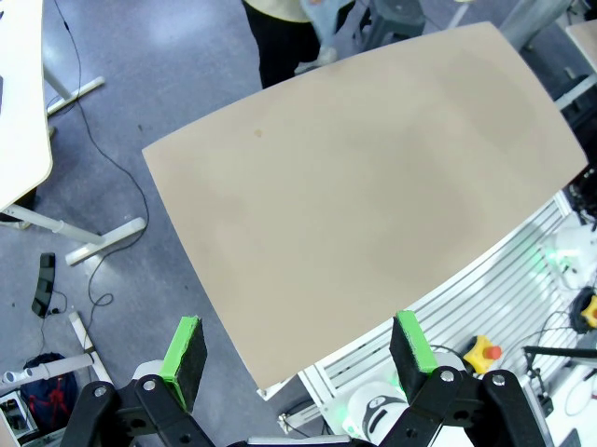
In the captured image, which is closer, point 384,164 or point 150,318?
point 384,164

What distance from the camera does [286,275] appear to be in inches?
27.02

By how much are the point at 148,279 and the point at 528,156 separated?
1632 mm

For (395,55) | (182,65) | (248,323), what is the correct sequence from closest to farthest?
(248,323) → (395,55) → (182,65)

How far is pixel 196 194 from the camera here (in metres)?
0.71

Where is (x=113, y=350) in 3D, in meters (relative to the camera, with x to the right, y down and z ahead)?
(-0.924, 0.603, 1.454)

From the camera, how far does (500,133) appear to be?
0.79m

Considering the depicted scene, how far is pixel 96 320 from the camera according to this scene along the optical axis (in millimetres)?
1476

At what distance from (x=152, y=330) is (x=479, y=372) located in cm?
139.9

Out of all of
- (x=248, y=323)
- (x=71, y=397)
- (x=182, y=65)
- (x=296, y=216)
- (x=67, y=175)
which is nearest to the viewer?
(x=248, y=323)

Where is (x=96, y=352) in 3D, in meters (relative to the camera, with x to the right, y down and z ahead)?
(-1.009, 0.613, 1.418)

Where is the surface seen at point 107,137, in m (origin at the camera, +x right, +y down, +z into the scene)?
(-1.073, -0.528, 1.662)

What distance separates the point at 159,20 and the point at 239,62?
733mm

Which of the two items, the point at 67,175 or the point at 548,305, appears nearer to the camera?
the point at 548,305

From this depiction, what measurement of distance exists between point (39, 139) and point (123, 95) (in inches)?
46.45

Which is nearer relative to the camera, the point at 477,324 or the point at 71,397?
the point at 477,324

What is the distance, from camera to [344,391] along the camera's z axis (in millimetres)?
776

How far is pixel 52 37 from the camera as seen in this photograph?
1807mm

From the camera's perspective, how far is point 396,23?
4.695ft

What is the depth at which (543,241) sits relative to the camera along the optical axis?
0.89m

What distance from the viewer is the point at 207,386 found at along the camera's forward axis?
4.778 feet

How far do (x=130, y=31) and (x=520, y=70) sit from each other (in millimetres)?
2264

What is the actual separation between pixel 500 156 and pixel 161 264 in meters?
1.47
